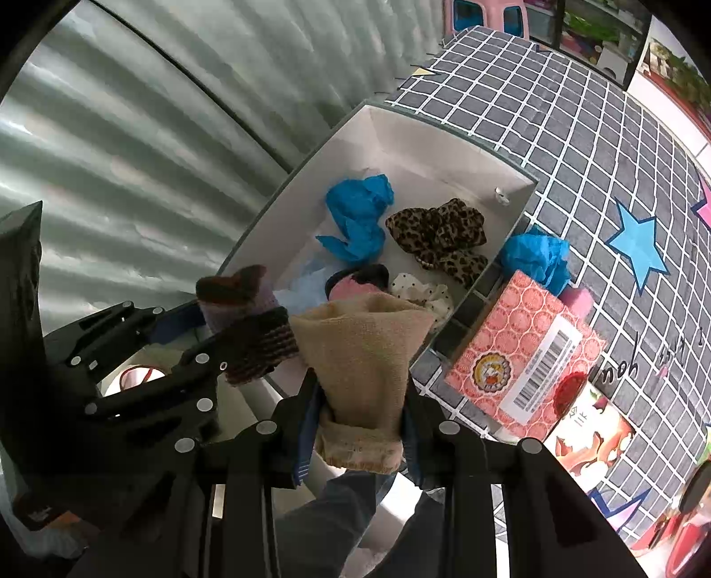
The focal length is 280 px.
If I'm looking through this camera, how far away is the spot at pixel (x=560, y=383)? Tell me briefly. That's 11.5 cm.
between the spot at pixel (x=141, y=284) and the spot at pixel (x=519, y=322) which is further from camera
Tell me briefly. The spot at pixel (x=141, y=284), it's more distant.
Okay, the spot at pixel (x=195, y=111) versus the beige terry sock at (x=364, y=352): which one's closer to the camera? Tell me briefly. That would be the beige terry sock at (x=364, y=352).
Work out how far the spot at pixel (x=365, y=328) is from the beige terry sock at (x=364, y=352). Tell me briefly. They're about 0.8 cm apart.
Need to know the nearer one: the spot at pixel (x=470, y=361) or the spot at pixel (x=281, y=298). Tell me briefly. The spot at pixel (x=470, y=361), it seems.
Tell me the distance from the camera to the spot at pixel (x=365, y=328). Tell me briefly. Around 9.4 cm.
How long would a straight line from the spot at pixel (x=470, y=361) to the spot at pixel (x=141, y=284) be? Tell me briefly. I'd say 91.7 cm.
